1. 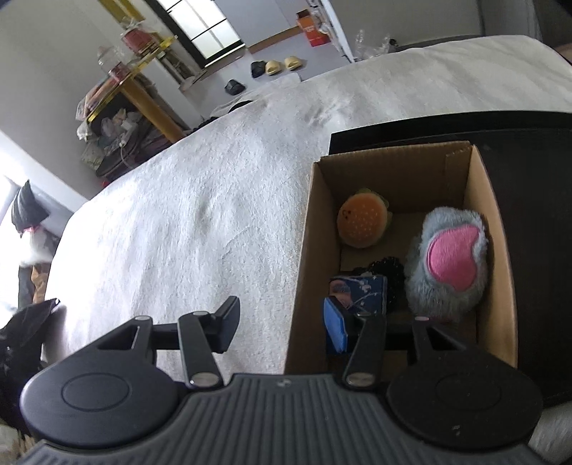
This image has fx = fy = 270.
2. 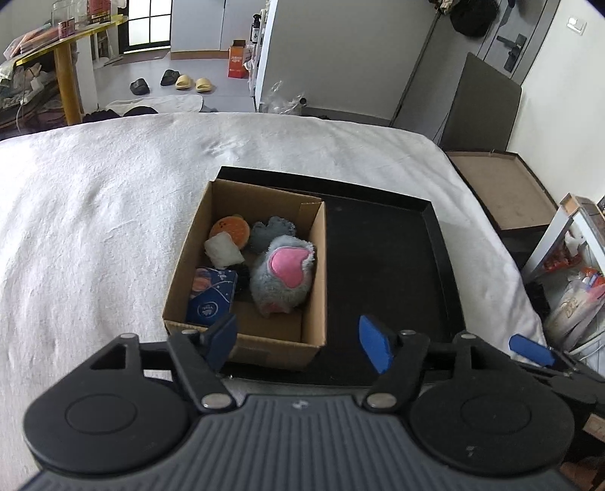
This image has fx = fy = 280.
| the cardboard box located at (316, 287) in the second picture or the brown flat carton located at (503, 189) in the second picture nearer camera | the cardboard box |
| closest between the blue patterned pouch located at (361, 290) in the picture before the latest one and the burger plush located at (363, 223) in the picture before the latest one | the blue patterned pouch |
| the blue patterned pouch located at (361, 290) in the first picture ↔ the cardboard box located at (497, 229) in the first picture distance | 0.117 m |
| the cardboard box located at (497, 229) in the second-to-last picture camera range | 0.136 m |
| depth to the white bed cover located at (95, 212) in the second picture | 0.390 m |
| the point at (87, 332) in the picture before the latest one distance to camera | 0.471 m |
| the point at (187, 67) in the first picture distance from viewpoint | 2.403 m |
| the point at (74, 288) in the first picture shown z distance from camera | 0.609 m |
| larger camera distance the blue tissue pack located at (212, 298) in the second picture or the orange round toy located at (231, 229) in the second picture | the orange round toy |
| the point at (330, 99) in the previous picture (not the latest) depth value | 0.450 m |
